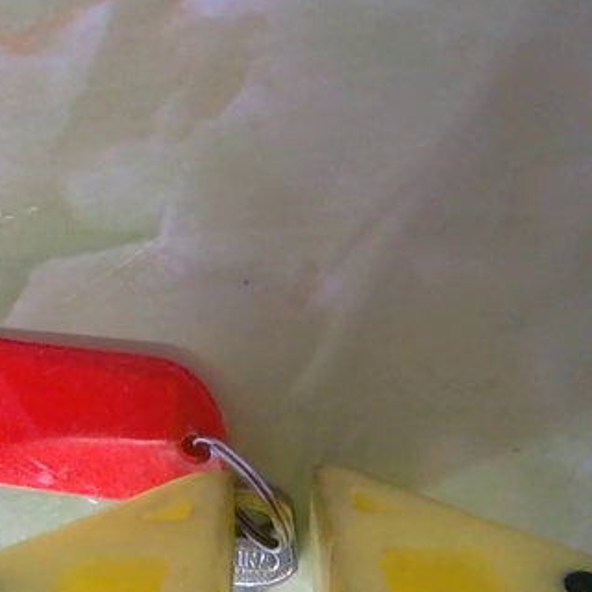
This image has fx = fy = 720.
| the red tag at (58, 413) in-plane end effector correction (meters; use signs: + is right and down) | [-0.029, -0.006] |
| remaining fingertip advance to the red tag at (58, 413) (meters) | 0.010 |
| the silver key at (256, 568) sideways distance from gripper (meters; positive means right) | -0.002 |
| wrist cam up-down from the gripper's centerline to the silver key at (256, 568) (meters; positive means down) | 0.012 |
